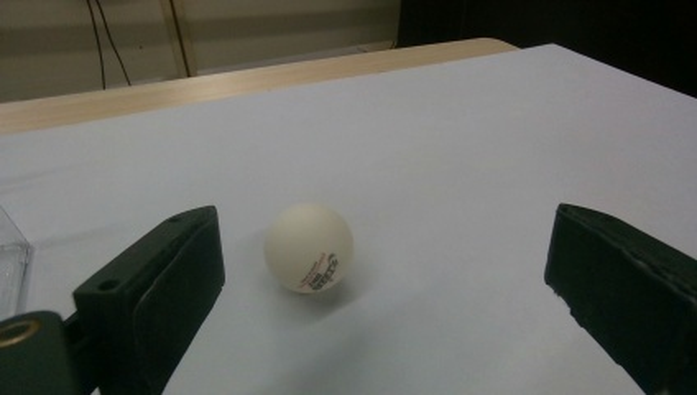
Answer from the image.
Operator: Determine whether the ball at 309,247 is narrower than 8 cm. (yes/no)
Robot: Yes
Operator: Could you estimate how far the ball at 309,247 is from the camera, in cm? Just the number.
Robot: 14.5
